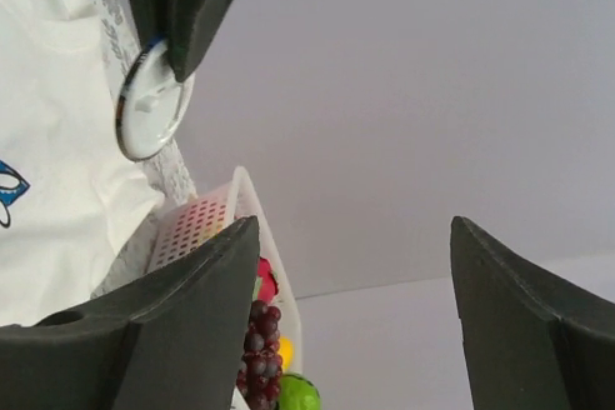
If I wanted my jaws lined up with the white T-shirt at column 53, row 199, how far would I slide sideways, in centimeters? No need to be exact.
23 cm left.
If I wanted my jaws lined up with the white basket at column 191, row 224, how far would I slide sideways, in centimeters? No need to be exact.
18 cm left.
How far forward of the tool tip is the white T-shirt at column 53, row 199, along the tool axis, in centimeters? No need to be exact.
13 cm.
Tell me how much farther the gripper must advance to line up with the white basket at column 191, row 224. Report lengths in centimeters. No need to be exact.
21 cm.
